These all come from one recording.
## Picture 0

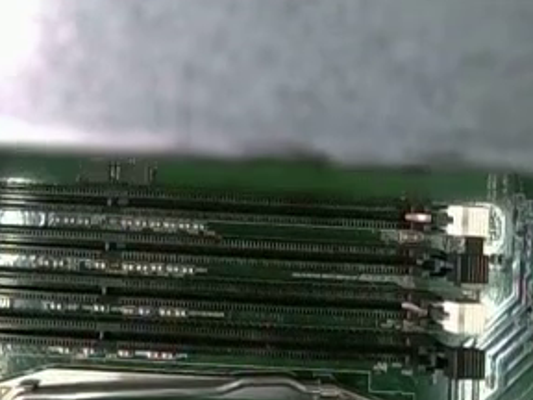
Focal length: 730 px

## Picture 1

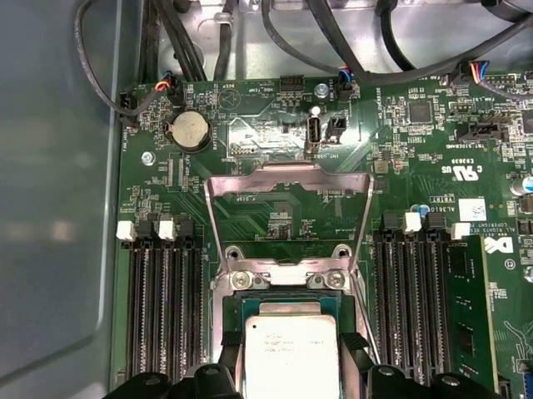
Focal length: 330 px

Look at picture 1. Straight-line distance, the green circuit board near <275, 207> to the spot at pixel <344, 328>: 6.9 cm.
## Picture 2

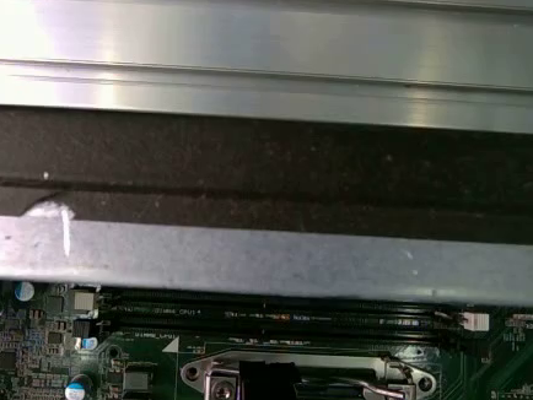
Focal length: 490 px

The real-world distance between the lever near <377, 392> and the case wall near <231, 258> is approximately 16.7 cm.
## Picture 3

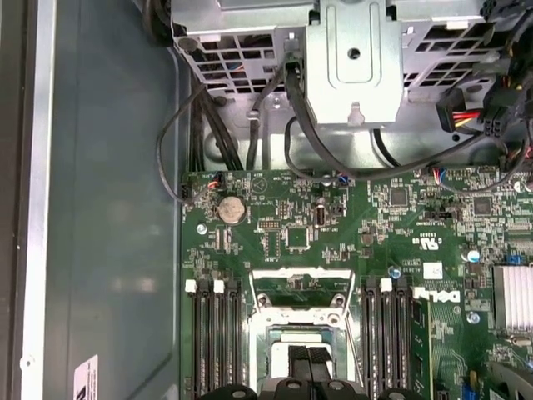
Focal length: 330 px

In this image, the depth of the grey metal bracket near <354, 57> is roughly 16.7 cm.
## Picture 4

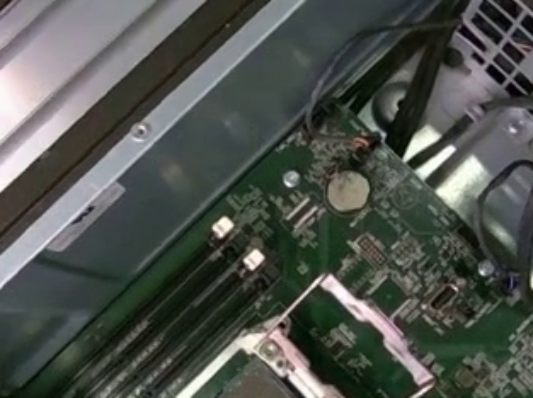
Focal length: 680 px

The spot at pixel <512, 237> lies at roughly 32.8 cm from the camera.
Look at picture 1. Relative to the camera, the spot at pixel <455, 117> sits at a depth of 17.3 cm.
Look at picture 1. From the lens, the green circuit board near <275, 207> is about 17.2 cm away.
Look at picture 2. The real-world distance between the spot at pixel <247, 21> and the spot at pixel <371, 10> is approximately 6.1 cm.
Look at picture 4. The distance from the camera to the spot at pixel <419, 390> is 30.4 cm.
